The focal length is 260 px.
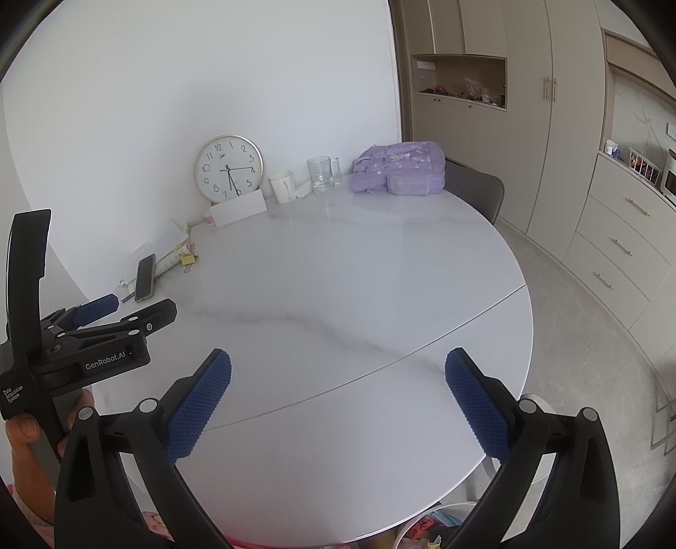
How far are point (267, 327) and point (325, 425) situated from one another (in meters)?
0.232

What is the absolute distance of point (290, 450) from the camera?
0.324m

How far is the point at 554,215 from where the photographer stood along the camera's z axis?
1353 millimetres

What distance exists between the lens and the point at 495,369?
0.368m

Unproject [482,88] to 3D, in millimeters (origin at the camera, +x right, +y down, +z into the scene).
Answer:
(1269, -1651, 1552)

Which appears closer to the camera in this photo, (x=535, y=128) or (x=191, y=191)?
(x=191, y=191)

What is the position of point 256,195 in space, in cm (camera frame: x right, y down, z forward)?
(-27.1, -27.7, 81.9)

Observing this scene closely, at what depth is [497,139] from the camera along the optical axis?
157.5 cm

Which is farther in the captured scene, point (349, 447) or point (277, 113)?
point (277, 113)

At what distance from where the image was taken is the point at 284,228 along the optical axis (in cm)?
76.6

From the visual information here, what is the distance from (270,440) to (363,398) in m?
0.162

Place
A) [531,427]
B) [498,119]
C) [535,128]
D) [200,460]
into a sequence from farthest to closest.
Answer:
[498,119] > [535,128] > [200,460] > [531,427]

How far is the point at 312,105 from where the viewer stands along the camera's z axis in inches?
31.40

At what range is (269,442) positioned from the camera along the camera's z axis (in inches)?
13.19

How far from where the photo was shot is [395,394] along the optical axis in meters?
0.373

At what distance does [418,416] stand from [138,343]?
0.370 meters

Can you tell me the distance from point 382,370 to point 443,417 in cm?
12.9
